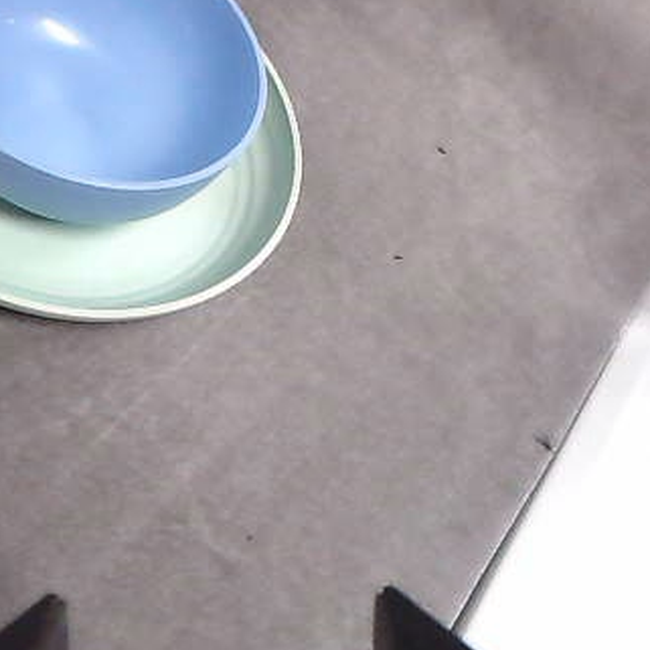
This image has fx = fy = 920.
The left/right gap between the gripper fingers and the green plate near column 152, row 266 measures 1.2 inches to the left.
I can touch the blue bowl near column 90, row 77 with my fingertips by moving 2.3 inches to the left, 2.4 inches up and 12.5 inches forward.
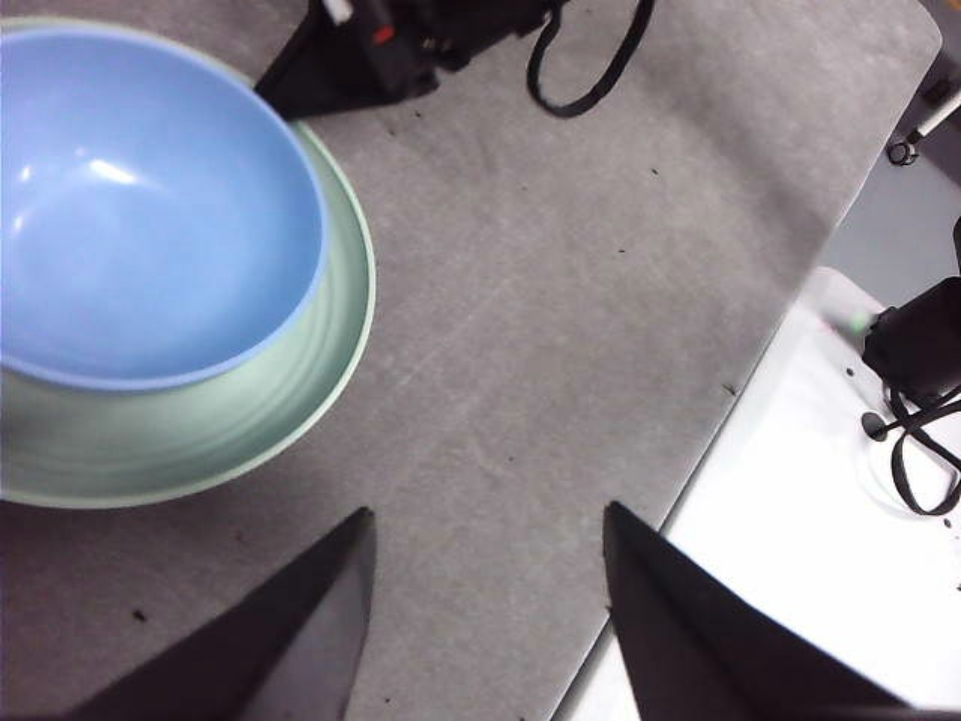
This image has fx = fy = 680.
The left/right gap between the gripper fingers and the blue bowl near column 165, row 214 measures 5.5 inches to the left.
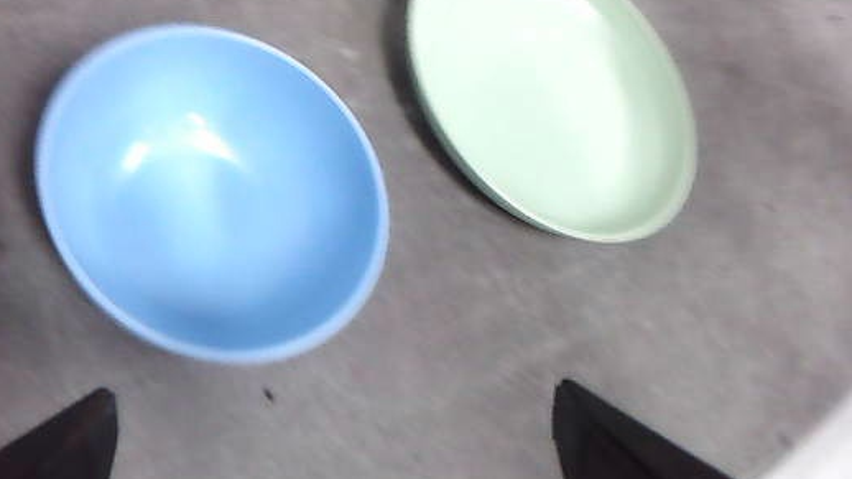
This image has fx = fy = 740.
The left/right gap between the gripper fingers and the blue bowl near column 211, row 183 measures 2.3 inches to the left.
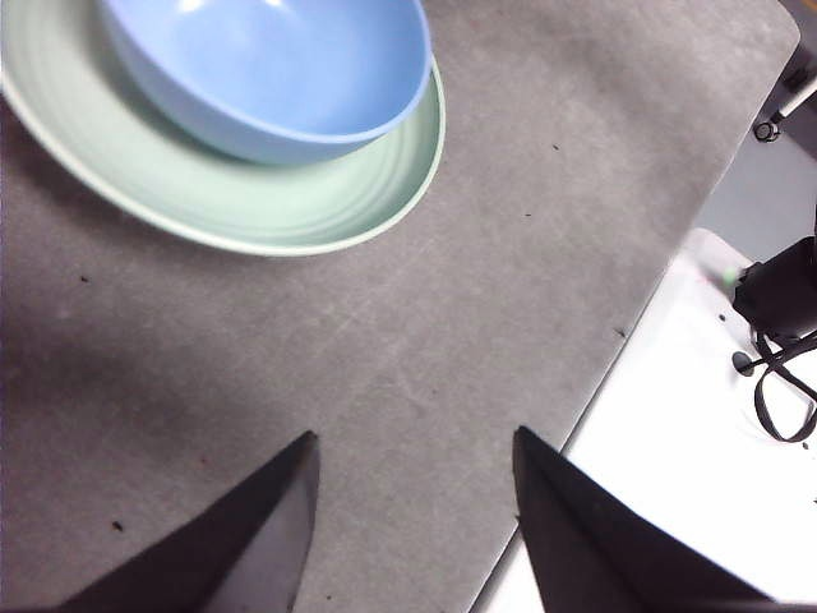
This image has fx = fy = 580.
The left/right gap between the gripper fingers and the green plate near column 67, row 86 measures 6.8 inches to the left.
